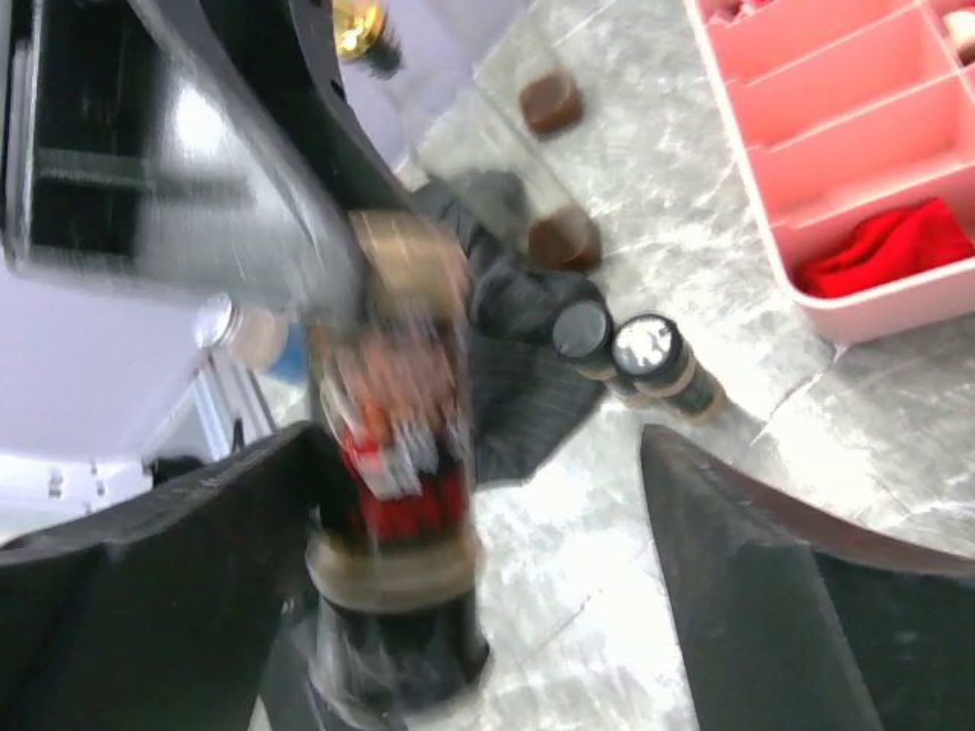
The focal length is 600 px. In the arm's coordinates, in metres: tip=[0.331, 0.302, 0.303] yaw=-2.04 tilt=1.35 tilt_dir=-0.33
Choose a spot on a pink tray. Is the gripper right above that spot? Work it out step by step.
Pink tray: pixel (884, 317)
Where the gripper would land: (477, 436)
Error right in the image: about 0.105 m
Error up in the image: about 0.114 m
Image right, in the arm's axes = (cos(yaw), sin(yaw)) = (cos(-2.04), sin(-2.04)) = (-0.452, -0.892)
Image up, in the arm's axes = (-sin(yaw), cos(yaw)) = (0.892, -0.452)
Move = error right * image right + error up * image up = 0.105 * (-0.452, -0.892) + 0.114 * (0.892, -0.452) = (0.054, -0.145) m
Goal = tip + move = (0.331, 0.302) + (0.054, -0.145) = (0.385, 0.157) m
Distance to move = sqrt(0.054^2 + (-0.145)^2) = 0.155 m
Lined up (within 0.02 m)? 0.155 >= 0.02, so no
